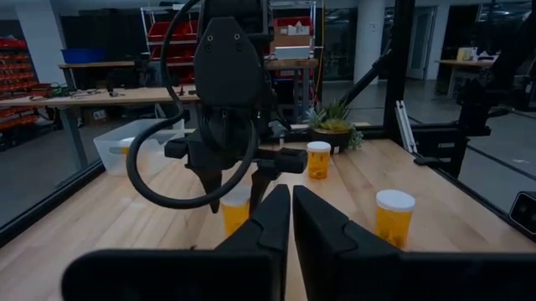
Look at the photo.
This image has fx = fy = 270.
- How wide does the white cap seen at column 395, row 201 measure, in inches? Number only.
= 1.8
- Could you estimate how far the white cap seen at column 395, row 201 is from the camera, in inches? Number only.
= 13.3
